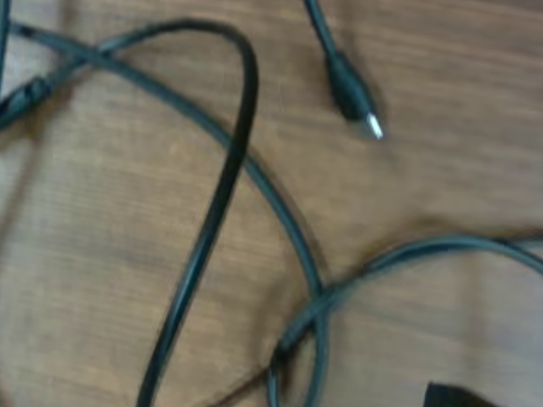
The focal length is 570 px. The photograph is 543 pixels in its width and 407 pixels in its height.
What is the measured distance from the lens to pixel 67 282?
0.183 meters

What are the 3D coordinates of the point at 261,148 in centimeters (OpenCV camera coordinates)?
(-0.4, -1.7, 18.3)

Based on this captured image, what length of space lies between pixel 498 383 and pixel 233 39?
0.135 meters

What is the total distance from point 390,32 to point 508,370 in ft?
0.364

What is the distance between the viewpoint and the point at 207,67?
0.589 ft

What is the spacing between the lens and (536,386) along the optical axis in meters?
0.195

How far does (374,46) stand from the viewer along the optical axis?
18.2 centimetres

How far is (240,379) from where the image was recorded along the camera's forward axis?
19.0 centimetres

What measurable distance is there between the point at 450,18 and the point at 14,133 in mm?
140

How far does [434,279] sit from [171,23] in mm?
114

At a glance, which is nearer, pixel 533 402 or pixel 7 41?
pixel 7 41

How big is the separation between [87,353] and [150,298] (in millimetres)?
30

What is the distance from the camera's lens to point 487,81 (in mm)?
185

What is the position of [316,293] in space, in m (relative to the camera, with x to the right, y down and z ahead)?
(0.013, 0.028, 0.188)

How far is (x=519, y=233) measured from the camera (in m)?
0.190

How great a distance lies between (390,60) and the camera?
0.600 feet

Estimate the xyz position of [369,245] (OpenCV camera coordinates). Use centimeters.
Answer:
(2.9, 1.3, 18.8)

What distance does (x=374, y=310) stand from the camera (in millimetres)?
190

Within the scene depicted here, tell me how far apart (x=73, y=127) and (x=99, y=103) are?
12 millimetres
